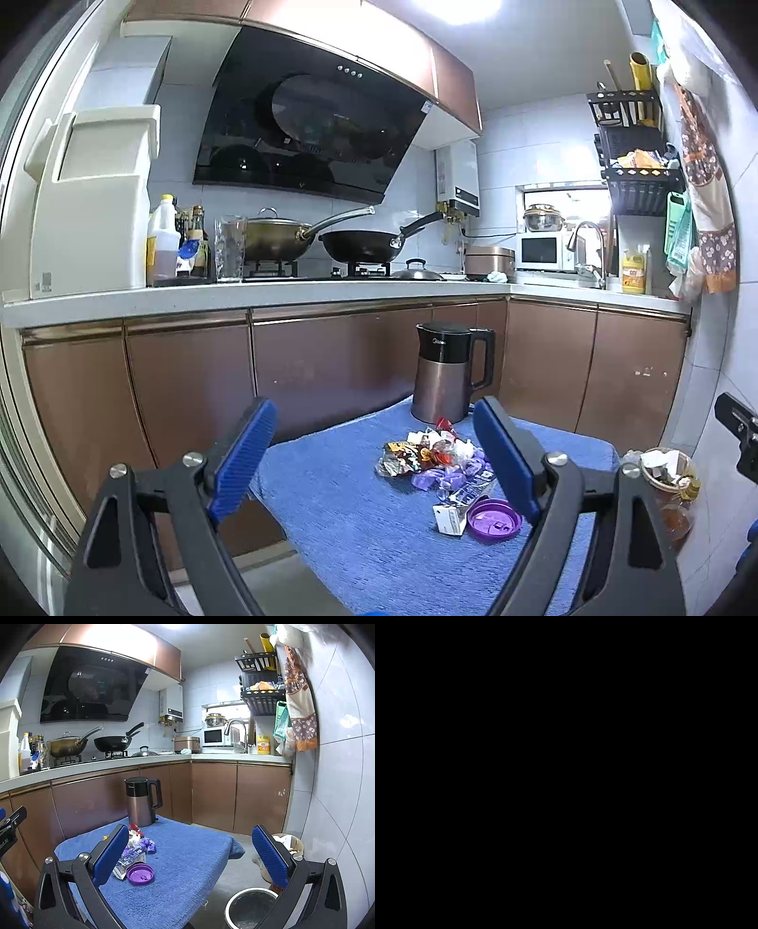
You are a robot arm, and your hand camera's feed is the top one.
Of the blue towel-covered table near <351, 526> and the spot at pixel <258, 518>, which is a longer way from the camera?
A: the blue towel-covered table near <351, 526> B: the spot at pixel <258, 518>
=> B: the spot at pixel <258, 518>
Say the depth of the kettle near <450, 374>.
A: 47 inches B: 26 inches
=> B: 26 inches
How far is the blue towel-covered table near <351, 526> from the spot at pixel <215, 104>?
A: 45 inches B: 75 inches
=> A: 45 inches
Who's farther from the camera here, the small white carton near <448, 520> or the spot at pixel <554, 181>?
A: the small white carton near <448, 520> B: the spot at pixel <554, 181>
=> B: the spot at pixel <554, 181>
Find the depth of the purple lid near <493, 520>.
A: 8 inches B: 5 inches C: 13 inches
=> C: 13 inches
